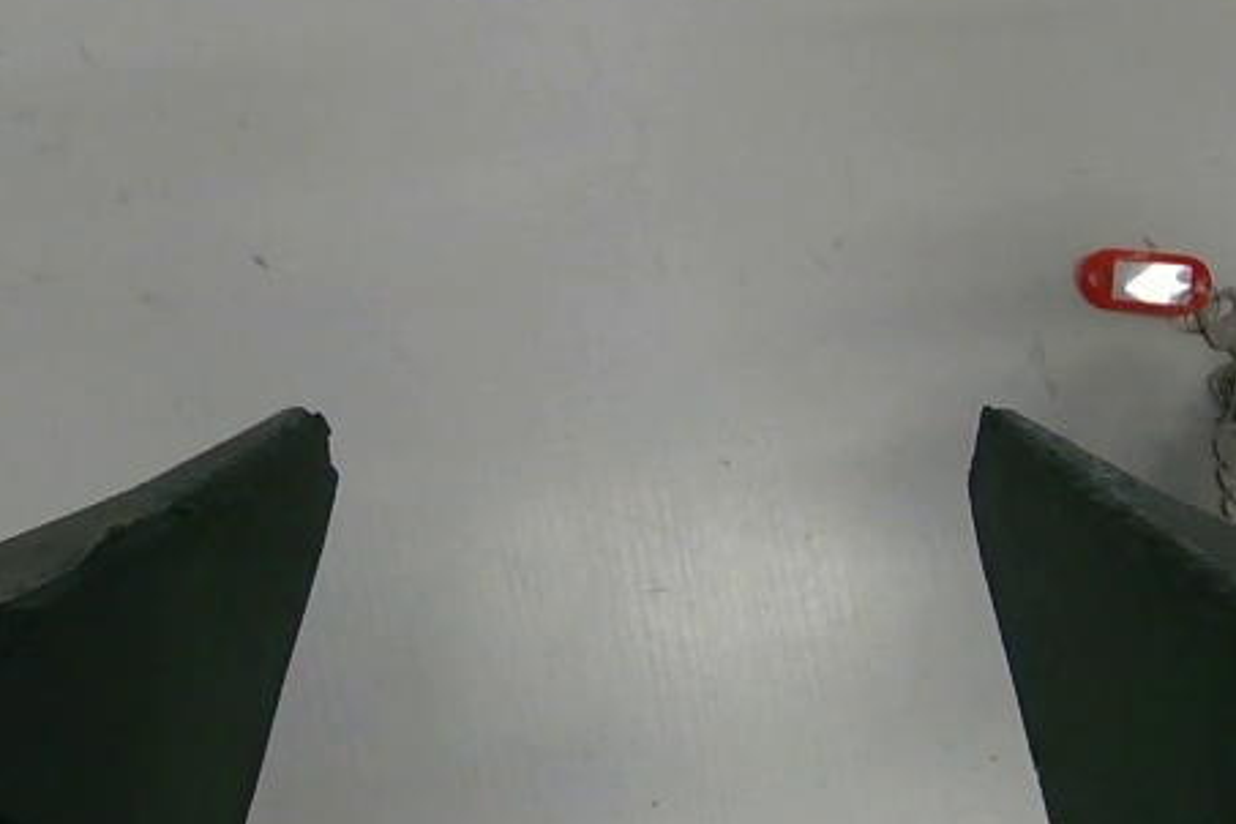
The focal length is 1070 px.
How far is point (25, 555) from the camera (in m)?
0.09
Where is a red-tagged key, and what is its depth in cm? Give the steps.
Position in the image: (1163, 285)
Endpoints: (1076, 273), (1211, 290)
Size in pixels = √((1211 − 1076)² + (290 − 273)²) = 136 px
True size ≈ 5.2 cm
Distance from the camera = focal length × true size / size in pixels = 1070 × 5.2 / 136 = 40.9 cm
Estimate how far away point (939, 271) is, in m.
0.38
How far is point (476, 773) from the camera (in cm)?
30.9
